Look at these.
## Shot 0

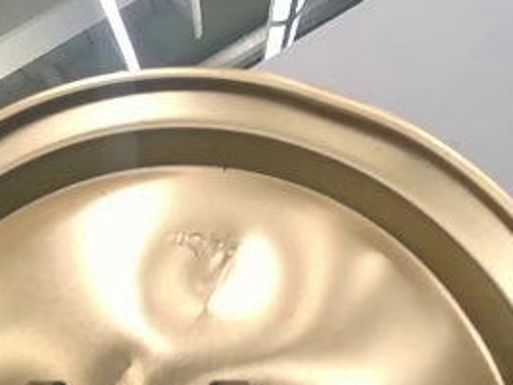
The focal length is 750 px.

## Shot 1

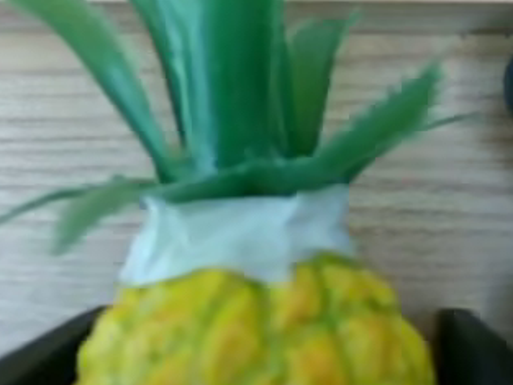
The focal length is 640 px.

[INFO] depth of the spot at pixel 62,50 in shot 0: 12.4 ft
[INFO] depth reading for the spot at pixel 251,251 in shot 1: 0.3 ft
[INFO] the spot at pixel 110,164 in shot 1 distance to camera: 0.5 ft
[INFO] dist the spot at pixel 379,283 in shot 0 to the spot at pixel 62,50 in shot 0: 12.7 ft
